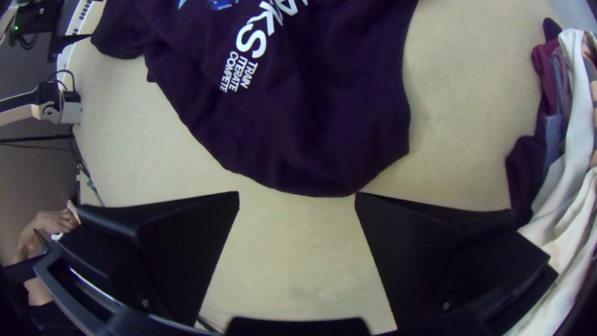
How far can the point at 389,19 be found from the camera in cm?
15.7

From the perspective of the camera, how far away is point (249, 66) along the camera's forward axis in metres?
0.15

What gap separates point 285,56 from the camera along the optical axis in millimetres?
144

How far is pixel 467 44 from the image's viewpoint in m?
0.14

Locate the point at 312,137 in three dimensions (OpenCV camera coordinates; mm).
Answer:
(10, -4, 157)

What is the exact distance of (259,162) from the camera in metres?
0.18

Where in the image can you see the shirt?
(311,137)

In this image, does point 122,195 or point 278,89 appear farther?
point 122,195

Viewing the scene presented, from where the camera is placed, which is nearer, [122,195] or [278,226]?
[278,226]

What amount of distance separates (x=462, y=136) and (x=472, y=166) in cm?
3.1

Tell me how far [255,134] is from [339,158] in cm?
7.4

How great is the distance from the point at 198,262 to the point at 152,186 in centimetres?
22.9

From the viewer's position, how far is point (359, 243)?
0.18 metres

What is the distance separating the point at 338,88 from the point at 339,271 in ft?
0.56

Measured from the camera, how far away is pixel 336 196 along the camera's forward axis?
0.550 ft

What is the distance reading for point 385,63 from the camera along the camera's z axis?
16.0 centimetres

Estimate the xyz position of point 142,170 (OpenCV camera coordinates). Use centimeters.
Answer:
(-21.7, 3.8, 23.7)

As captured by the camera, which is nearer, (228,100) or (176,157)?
(228,100)
